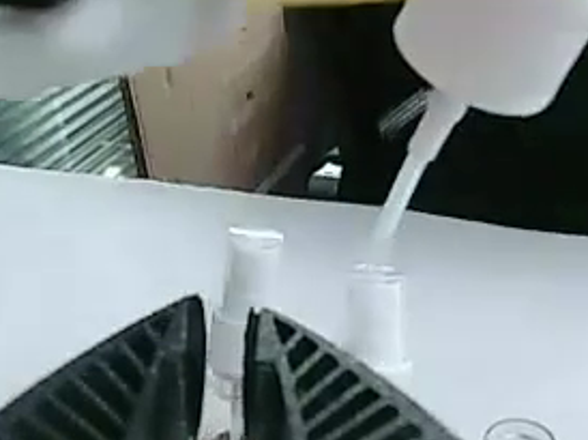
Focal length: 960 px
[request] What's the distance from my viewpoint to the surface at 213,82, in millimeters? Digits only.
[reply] 1481
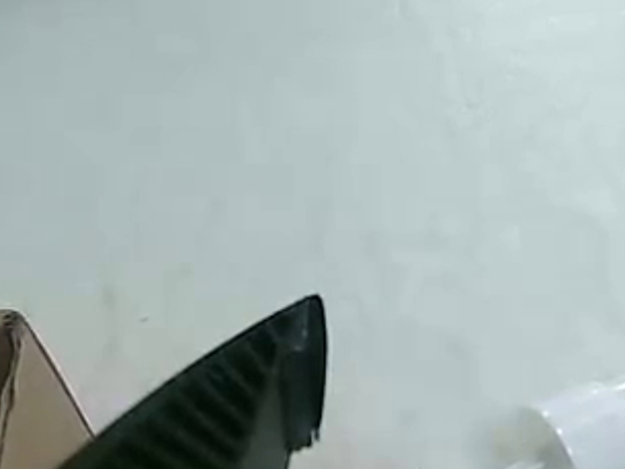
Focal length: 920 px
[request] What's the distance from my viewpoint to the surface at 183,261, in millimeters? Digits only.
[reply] 272
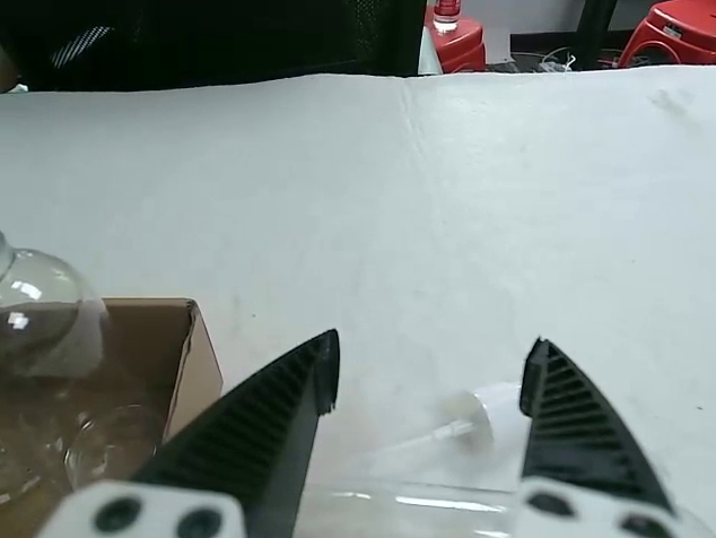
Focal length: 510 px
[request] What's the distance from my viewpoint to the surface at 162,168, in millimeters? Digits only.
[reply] 332
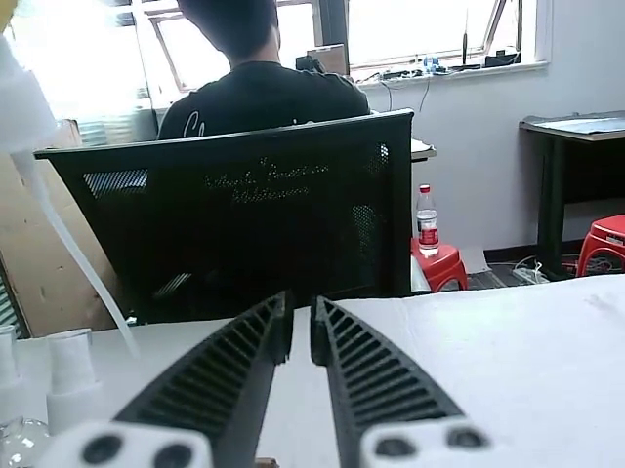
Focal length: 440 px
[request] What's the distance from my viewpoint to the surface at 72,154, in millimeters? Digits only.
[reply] 536
